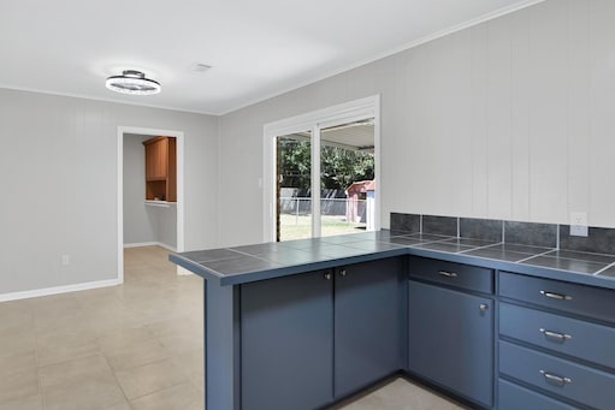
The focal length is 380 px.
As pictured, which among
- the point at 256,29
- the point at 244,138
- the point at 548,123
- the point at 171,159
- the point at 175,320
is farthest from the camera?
the point at 171,159

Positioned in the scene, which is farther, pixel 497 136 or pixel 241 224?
pixel 241 224

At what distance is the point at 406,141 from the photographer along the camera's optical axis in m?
3.03

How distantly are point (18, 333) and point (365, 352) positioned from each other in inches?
121

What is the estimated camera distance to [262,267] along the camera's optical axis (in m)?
1.73

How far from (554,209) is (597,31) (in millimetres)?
1009

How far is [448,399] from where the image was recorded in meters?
2.30

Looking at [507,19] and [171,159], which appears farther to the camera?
[171,159]

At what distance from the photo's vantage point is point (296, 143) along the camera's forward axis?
173 inches

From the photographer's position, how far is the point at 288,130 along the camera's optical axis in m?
4.43

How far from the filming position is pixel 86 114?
470 centimetres

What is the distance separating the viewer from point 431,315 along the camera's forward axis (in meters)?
2.30

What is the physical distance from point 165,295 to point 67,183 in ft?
6.03

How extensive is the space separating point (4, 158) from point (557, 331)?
17.5 ft

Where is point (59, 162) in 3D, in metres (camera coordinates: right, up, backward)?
(-3.01, 0.52, -4.55)

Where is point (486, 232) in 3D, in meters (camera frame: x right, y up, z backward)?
(1.21, -0.18, -2.54)

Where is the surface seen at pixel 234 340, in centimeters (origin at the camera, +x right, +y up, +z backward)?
(-33, -60, -170)

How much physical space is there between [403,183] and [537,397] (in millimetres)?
1665

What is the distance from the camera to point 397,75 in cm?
307

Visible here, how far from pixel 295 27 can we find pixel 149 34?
110 centimetres

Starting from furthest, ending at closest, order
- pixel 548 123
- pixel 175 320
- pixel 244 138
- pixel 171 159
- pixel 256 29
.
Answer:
pixel 171 159 → pixel 244 138 → pixel 175 320 → pixel 256 29 → pixel 548 123

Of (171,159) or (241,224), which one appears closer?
(241,224)

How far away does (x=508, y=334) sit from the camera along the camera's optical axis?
1954 millimetres
